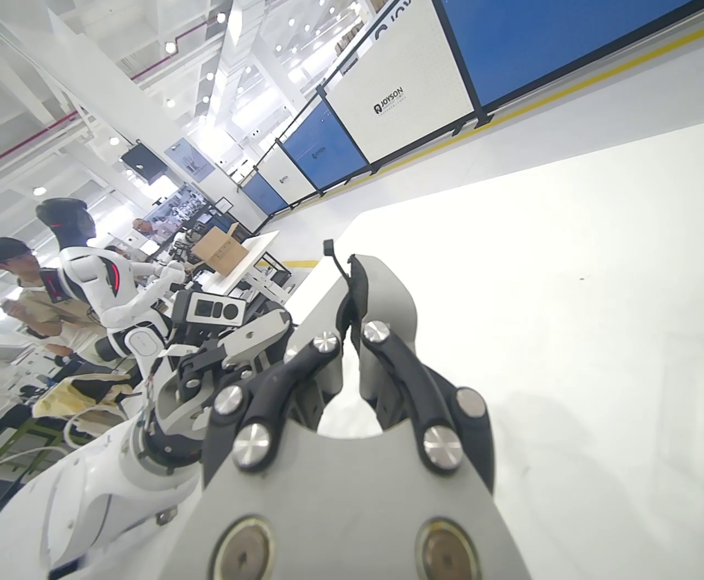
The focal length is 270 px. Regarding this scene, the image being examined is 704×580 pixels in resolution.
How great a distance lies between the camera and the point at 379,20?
6.389ft

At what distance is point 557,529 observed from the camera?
6.02 inches

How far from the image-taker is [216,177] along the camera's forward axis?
14.719 feet

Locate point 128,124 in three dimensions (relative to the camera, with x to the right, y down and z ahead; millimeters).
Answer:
(-2954, -1979, 3154)

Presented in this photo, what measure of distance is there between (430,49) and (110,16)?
3762mm

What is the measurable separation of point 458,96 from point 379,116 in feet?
2.67

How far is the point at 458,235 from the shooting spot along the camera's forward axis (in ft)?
1.31

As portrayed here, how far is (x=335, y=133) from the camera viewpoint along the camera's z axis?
3.07m

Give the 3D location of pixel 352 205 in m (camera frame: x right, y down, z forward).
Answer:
(-0.032, -0.811, 2.834)

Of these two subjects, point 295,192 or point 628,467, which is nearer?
point 628,467

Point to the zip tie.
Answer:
(331, 251)

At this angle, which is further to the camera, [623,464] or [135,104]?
[135,104]

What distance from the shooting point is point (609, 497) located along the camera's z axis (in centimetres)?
14.9

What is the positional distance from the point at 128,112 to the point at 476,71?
4045 mm

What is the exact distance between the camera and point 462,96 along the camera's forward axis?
2053mm

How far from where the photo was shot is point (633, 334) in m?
0.19

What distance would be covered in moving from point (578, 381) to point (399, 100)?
2787 mm

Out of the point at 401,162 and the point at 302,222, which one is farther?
the point at 302,222
